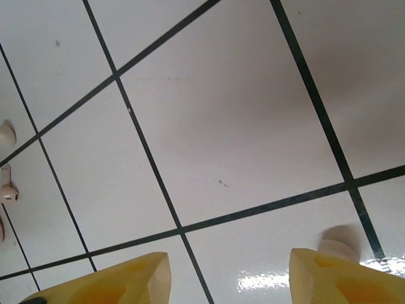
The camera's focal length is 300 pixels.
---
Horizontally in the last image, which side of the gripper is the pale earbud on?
Left
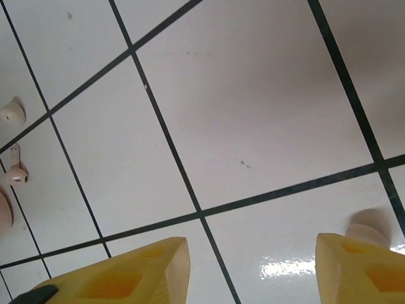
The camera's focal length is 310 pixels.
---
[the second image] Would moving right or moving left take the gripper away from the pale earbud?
Right
